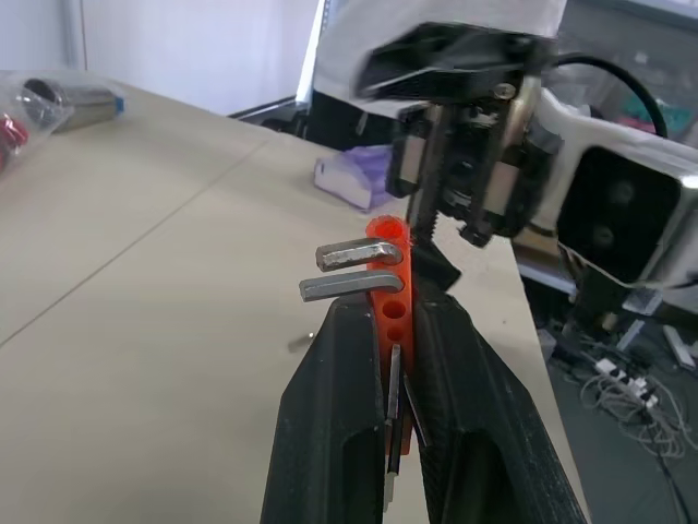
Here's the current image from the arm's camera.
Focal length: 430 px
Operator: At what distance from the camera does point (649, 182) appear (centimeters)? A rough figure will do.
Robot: 14cm.
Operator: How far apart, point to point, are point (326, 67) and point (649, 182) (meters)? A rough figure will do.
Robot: 0.75m.
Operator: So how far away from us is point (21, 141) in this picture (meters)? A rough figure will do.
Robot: 0.42m.
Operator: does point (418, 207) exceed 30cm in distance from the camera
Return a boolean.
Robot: False
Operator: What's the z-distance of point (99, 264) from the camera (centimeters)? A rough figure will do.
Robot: 34cm.
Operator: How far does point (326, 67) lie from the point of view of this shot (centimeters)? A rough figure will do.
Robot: 79cm.
